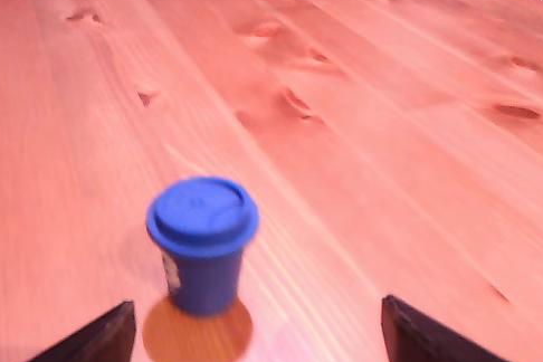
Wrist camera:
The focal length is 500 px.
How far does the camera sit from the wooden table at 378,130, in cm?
around 28.5 centimetres
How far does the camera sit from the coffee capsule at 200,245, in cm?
around 15.2 centimetres
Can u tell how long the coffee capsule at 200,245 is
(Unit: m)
around 0.047 metres
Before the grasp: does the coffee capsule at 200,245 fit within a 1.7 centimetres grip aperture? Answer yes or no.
no
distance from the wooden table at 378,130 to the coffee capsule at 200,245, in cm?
around 17.0 centimetres
